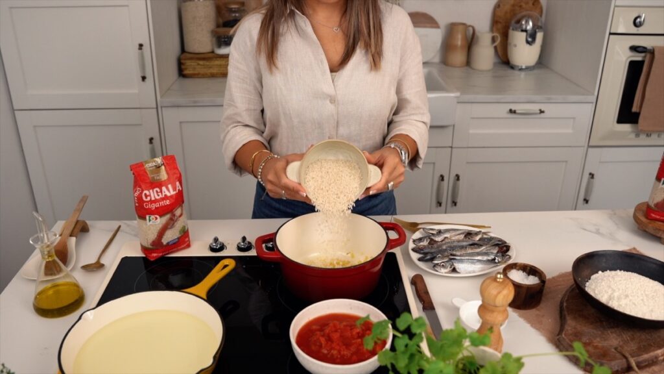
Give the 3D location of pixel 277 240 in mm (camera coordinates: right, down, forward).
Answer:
(-107, 106, 1074)

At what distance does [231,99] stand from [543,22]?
2071 mm

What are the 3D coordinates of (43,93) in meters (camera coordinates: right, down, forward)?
(-1.20, -0.39, 2.24)

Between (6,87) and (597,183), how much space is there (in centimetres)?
264

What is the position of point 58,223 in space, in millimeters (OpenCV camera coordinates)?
(-689, 91, 1364)

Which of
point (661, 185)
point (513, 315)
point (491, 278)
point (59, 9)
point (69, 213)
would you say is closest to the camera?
point (491, 278)

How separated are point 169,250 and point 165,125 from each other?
1.23m

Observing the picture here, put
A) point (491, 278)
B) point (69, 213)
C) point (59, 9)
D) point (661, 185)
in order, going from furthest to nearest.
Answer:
point (69, 213), point (59, 9), point (661, 185), point (491, 278)

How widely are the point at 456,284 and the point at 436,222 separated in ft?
0.83

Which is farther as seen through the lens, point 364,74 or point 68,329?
point 364,74

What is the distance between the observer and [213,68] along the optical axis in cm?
253

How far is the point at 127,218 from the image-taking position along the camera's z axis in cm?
252

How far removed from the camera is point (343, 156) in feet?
3.80

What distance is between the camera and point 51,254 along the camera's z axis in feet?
3.30

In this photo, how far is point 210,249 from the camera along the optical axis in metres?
1.21

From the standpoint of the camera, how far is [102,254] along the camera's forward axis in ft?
3.97

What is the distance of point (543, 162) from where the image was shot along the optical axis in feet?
8.14

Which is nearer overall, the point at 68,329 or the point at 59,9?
the point at 68,329

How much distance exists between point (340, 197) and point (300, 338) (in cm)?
34

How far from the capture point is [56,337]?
96cm

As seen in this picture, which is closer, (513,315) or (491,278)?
(491,278)

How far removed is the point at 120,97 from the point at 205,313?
161 cm

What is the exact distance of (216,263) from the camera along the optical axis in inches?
45.9
